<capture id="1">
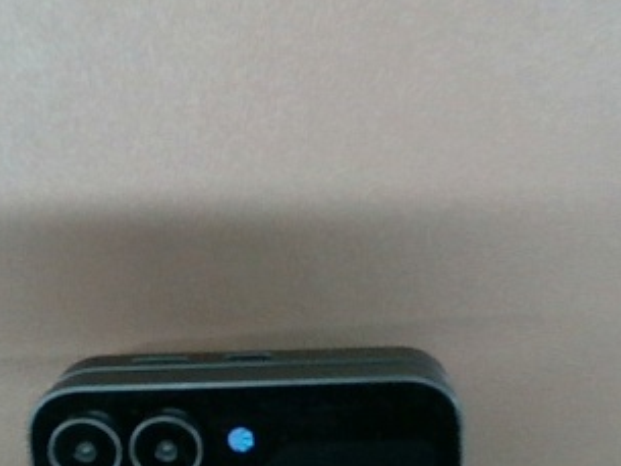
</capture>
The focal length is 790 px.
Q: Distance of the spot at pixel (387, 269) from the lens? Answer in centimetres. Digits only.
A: 16.8
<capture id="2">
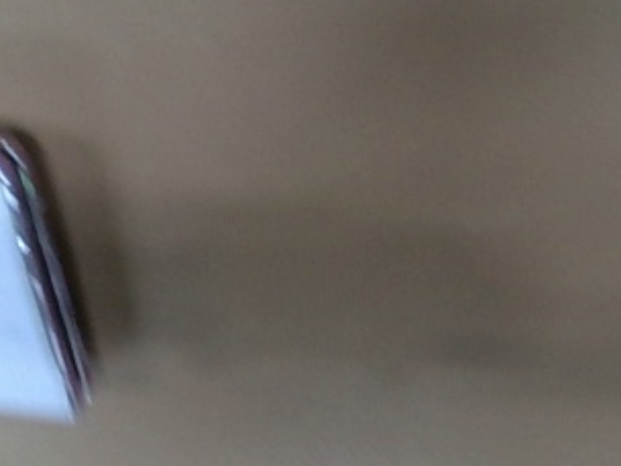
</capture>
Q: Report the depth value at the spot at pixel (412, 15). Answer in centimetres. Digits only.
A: 16.1
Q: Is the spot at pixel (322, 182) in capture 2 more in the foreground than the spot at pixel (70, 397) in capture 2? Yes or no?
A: yes
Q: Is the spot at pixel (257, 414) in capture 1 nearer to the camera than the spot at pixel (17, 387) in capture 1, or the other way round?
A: spot at pixel (257, 414) in capture 1
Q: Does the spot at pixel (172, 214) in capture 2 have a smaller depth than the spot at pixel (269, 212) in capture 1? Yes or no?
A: no
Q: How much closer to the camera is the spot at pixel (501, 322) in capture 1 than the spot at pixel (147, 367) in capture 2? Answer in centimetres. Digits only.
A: 5.8
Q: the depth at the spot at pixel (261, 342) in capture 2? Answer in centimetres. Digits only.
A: 21.7
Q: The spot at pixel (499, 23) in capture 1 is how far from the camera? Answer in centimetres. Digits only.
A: 16.5
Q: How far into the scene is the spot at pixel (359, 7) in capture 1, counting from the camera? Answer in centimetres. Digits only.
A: 16.1
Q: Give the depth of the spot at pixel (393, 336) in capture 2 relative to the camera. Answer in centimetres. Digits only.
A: 20.8
